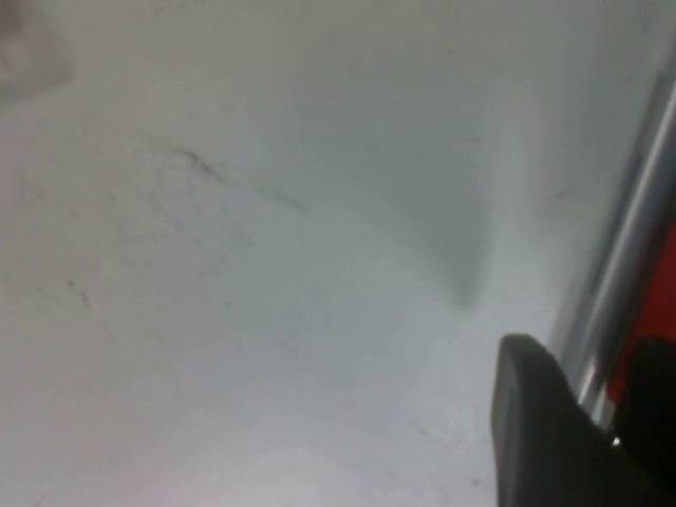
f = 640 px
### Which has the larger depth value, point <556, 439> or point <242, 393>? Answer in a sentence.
Point <242, 393> is deeper.

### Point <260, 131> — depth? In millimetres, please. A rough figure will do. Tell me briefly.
128 mm, roughly.

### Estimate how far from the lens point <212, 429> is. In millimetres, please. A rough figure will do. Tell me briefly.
Close to 166 mm.

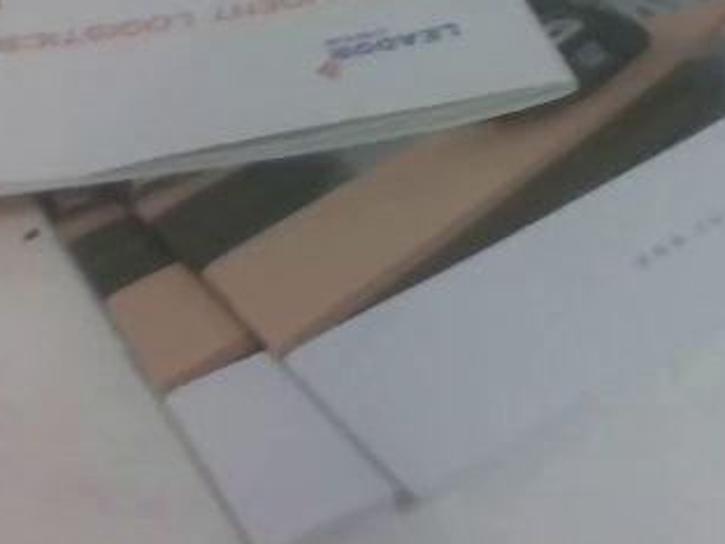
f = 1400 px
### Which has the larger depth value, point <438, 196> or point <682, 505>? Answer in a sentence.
Point <438, 196> is deeper.

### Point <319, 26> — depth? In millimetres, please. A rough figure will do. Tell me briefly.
402 mm, roughly.

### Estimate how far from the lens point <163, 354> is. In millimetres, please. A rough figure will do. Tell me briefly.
Close to 311 mm.

